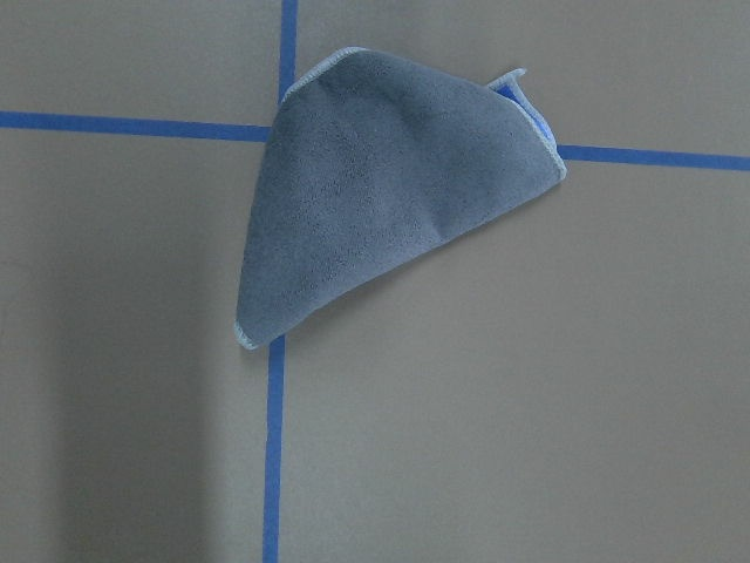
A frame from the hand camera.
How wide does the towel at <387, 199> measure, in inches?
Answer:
about 5.3 inches
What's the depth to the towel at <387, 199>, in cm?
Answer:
about 34.8 centimetres
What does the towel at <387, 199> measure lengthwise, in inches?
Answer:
about 8.1 inches
